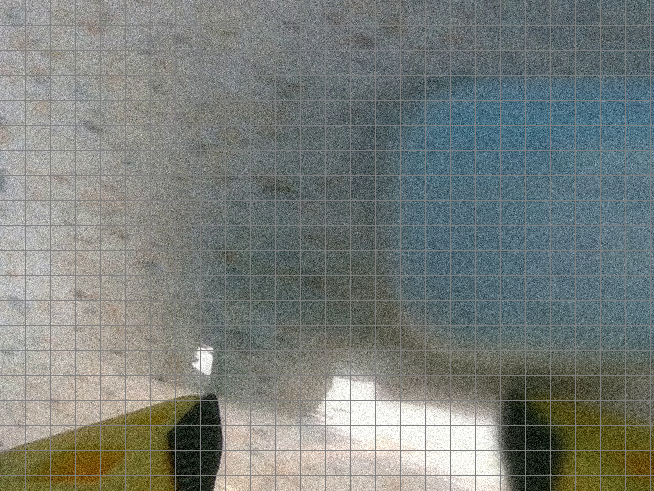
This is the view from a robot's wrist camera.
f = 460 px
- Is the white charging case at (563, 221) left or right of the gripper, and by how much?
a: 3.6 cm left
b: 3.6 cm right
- b
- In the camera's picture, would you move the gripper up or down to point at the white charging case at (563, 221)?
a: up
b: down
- a
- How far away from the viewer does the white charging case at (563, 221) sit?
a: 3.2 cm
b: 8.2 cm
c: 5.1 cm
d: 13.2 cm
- b
